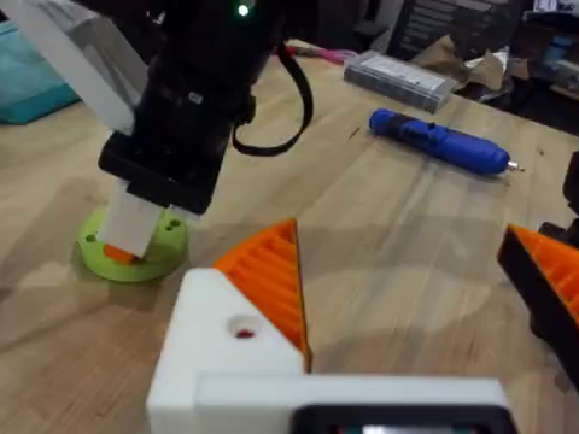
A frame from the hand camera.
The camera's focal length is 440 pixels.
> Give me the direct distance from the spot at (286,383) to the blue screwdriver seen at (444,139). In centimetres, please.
Approximately 56.0cm
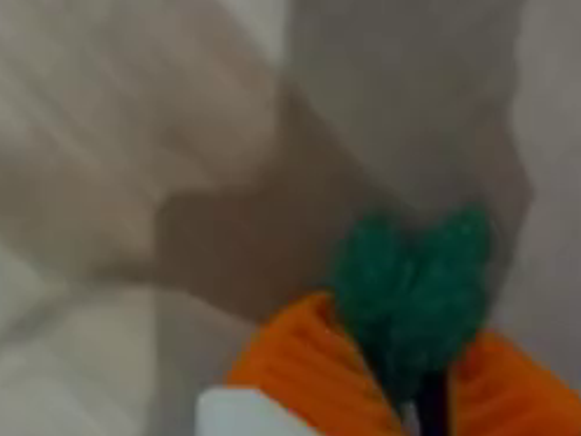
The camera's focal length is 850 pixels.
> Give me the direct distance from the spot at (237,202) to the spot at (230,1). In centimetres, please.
Approximately 4.3cm
